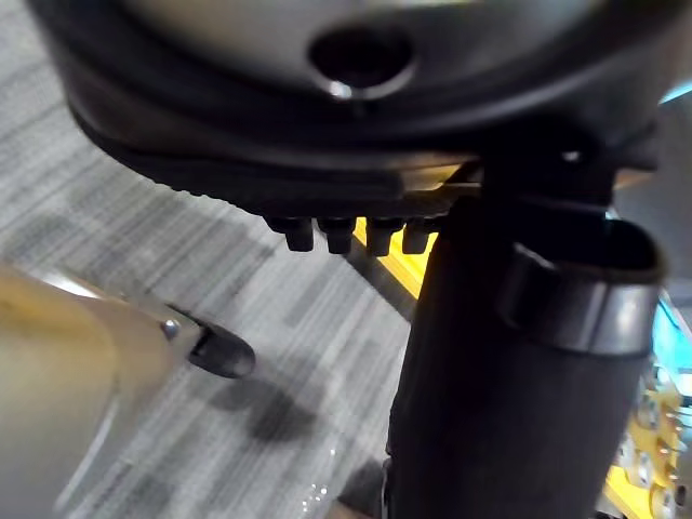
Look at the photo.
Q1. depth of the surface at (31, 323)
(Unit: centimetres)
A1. About 15.3 cm from the camera.

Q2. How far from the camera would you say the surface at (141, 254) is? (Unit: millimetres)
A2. Around 522 mm.

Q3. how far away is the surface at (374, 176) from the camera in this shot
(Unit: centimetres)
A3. It's roughly 6.0 cm from the lens.

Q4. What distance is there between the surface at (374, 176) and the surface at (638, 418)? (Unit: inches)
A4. ~45.3 in

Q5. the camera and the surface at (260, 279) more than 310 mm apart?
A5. Yes.

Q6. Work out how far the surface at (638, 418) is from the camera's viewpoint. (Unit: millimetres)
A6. 850 mm from the camera.

